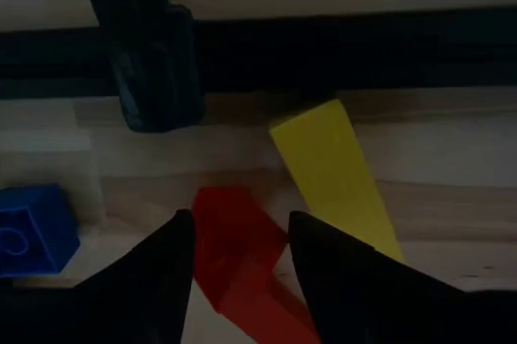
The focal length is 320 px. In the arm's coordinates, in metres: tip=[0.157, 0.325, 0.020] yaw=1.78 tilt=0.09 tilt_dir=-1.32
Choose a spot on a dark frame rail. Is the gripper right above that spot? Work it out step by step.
Dark frame rail: pixel (311, 44)
Spot straight below the gripper: (245, 212)
Error right in the image ≈ 0.017 m
Error up in the image ≈ 0.059 m
Image right, in the arm's axes = (cos(yaw), sin(yaw)) = (cos(1.78), sin(1.78)) = (-0.208, 0.978)
Image up, in the arm's axes = (-sin(yaw), cos(yaw)) = (-0.978, -0.208)
Move = error right × image right + error up × image up = 0.017 × (-0.208, 0.978) + 0.059 × (-0.978, -0.208) = (-0.061, 0.004) m
Target = tip + move = (0.157, 0.325) + (-0.061, 0.004) = (0.096, 0.329) m
Distance to move = √((-0.061)² + 0.004²) = 0.061 m
Lined up (within 0.02 m)? 0.061 ≥ 0.02, so no
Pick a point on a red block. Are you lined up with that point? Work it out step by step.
Red block: pixel (229, 249)
Spot straight below the gripper: (245, 212)
Error right in the image ≈ -0.006 m
Error up in the image ≈ -0.015 m
Image right, in the arm's axes = (cos(yaw), sin(yaw)) = (cos(1.78), sin(1.78)) = (-0.208, 0.978)
Image up, in the arm's axes = (-sin(yaw), cos(yaw)) = (-0.978, -0.208)
Move = error right × image right + error up × image up = -0.006 × (-0.208, 0.978) + (-0.015) × (-0.978, -0.208) = (0.016, -0.003) m
Target = tip + move = (0.157, 0.325) + (0.016, -0.003) = (0.173, 0.322) m
Distance to move = √(0.016² + (-0.003)²) = 0.016 m
Lined up (within 0.02 m)? 0.016 < 0.02, so yes
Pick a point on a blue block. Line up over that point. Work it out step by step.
Blue block: pixel (15, 233)
Spot straight below the gripper: (245, 212)
Error right in the image ≈ -0.090 m
Error up in the image ≈ -0.009 m
Image right, in the arm's axes = (cos(yaw), sin(yaw)) = (cos(1.78), sin(1.78)) = (-0.208, 0.978)
Image up, in the arm's axes = (-sin(yaw), cos(yaw)) = (-0.978, -0.208)
Move = error right × image right + error up × image up = -0.090 × (-0.208, 0.978) + (-0.009) × (-0.978, -0.208) = (0.028, -0.086) m
Target = tip + move = (0.157, 0.325) + (0.028, -0.086) = (0.185, 0.239) m
Distance to move = √(0.028² + (-0.086)²) = 0.090 m
Lined up to begin with (within 0.02 m)? 0.090 ≥ 0.02, so no
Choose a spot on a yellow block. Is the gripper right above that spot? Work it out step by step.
Yellow block: pixel (337, 179)
Spot straight below the gripper: (245, 212)
Error right in the image ≈ 0.030 m
Error up in the image ≈ 0.017 m
Image right, in the arm's axes = (cos(yaw), sin(yaw)) = (cos(1.78), sin(1.78)) = (-0.208, 0.978)
Image up, in the arm's axes = (-sin(yaw), cos(yaw)) = (-0.978, -0.208)
Move = error right × image right + error up × image up = 0.030 × (-0.208, 0.978) + 0.017 × (-0.978, -0.208) = (-0.023, 0.026) m
Target = tip + move = (0.157, 0.325) + (-0.023, 0.026) = (0.134, 0.351) m
Distance to move = √((-0.023)² + 0.026²) = 0.035 m
Lined up (within 0.02 m)? 0.035 ≥ 0.02, so no
